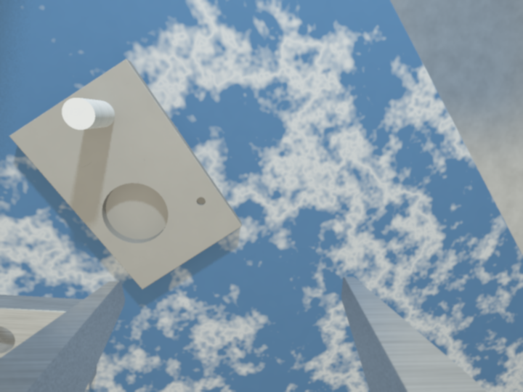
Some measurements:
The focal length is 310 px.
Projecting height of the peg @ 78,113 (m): 0.036
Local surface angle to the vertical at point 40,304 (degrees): 0
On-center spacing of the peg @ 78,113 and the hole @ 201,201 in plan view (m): 0.091
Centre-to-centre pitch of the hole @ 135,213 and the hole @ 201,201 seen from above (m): 0.049
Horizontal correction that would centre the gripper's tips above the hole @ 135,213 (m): 0.068
